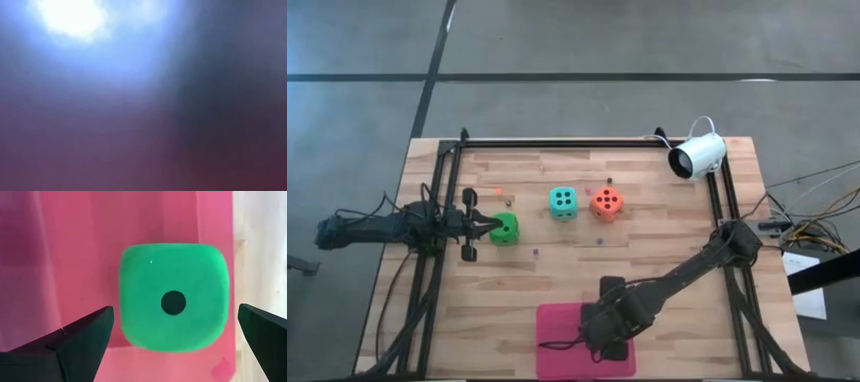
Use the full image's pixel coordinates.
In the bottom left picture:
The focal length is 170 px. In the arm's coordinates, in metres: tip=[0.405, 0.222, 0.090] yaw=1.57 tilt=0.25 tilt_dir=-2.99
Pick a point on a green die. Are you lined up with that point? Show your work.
Green die: pixel (174, 303)
Going straight down, the gripper lands at: (179, 311)
Offset right in the image ≈ -0.004 m
Offset up in the image ≈ 0.006 m
Image right, in the arm's axes = (cos(yaw), sin(yaw)) = (cos(1.57), sin(1.57)) = (0.001, 1.000)
Image up, in the arm's axes = (-sin(yaw), cos(yaw)) = (-1.000, 0.001)
Move = offset right × image right + offset up × image up = -0.004 × (0.001, 1.000) + 0.006 × (-1.000, 0.001) = (-0.006, -0.004) m
Target = tip + move = (0.405, 0.222) + (-0.006, -0.004) = (0.399, 0.218) m
Length of the move = √((-0.006)² + (-0.004)²) = 0.007 m
Lined up (within 0.02 m)? 0.007 < 0.02, so yes
